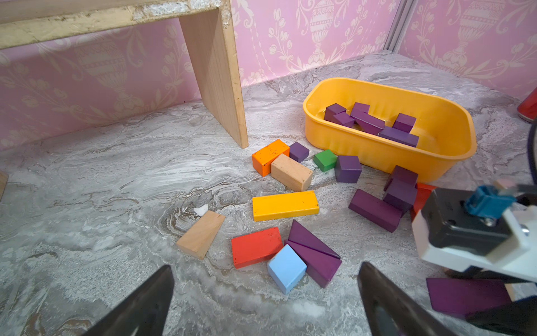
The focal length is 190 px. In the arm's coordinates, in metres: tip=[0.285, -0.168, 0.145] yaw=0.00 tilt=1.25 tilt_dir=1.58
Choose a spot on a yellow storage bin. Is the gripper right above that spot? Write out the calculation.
Yellow storage bin: pixel (377, 154)
Where the gripper would land: (268, 318)
Offset right in the image ~ 0.166 m
Offset up in the image ~ 0.179 m
Image right, in the arm's axes = (cos(yaw), sin(yaw)) = (cos(0.00), sin(0.00)) = (1.000, 0.000)
Image up, in the arm's axes = (-sin(yaw), cos(yaw)) = (0.000, 1.000)
Move = offset right * image right + offset up * image up = 0.166 * (1.000, 0.000) + 0.179 * (0.000, 1.000) = (0.166, 0.179) m
Target = tip + move = (0.285, -0.168) + (0.166, 0.179) = (0.451, 0.011) m
Length of the move = sqrt(0.166**2 + 0.179**2) = 0.244 m
Lined up (within 0.02 m)? 0.244 >= 0.02, so no
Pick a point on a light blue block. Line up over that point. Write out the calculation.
Light blue block: pixel (286, 269)
Where the gripper would land: (268, 318)
Offset right in the image ~ 0.018 m
Offset up in the image ~ 0.034 m
Image right, in the arm's axes = (cos(yaw), sin(yaw)) = (cos(0.00), sin(0.00)) = (1.000, 0.000)
Image up, in the arm's axes = (-sin(yaw), cos(yaw)) = (0.000, 1.000)
Move = offset right * image right + offset up * image up = 0.018 * (1.000, 0.000) + 0.034 * (0.000, 1.000) = (0.018, 0.034) m
Target = tip + move = (0.285, -0.168) + (0.018, 0.034) = (0.303, -0.134) m
Length of the move = sqrt(0.018**2 + 0.034**2) = 0.038 m
Lined up before the move (within 0.02 m)? 0.038 >= 0.02, so no
